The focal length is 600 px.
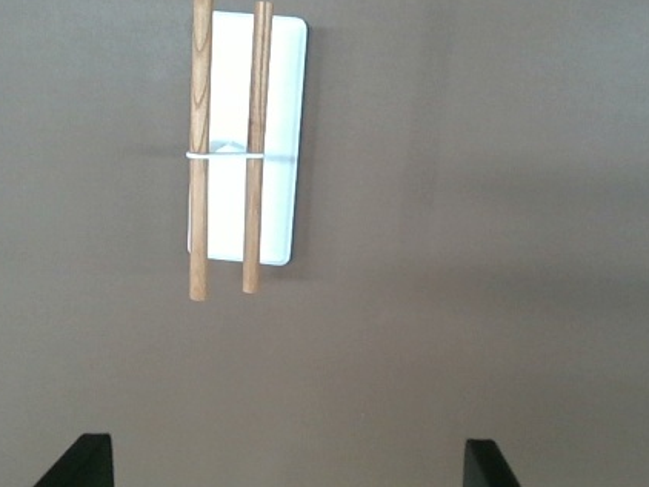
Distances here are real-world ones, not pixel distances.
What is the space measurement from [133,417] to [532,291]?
1.506ft

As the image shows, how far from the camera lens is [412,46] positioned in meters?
0.56

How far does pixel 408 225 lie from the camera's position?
0.60 m

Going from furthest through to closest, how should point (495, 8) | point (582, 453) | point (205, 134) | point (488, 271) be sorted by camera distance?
point (582, 453) > point (488, 271) > point (495, 8) > point (205, 134)

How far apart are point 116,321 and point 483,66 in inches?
18.09

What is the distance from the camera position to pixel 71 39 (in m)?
0.57

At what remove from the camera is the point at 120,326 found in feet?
2.12

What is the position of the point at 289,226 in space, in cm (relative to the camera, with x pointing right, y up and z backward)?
(-3.5, 1.7, -60.2)

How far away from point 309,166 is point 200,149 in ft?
0.50

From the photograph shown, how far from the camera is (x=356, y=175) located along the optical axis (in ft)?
1.94

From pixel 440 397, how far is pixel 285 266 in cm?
22.0

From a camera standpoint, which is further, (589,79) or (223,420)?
(223,420)

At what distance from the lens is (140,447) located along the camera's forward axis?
68.0 cm

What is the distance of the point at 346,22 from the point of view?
1.828 ft

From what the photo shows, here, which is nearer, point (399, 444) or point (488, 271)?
point (488, 271)

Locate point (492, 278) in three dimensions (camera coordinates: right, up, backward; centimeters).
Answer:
(17.2, -3.6, -60.8)

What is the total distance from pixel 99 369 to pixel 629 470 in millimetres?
598

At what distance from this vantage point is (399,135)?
58.0 cm

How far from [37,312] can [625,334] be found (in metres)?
0.62

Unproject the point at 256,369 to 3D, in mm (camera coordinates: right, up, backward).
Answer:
(-74, -137, -649)

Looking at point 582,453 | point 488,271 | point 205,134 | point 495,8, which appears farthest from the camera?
point 582,453

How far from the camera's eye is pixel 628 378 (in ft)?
2.05
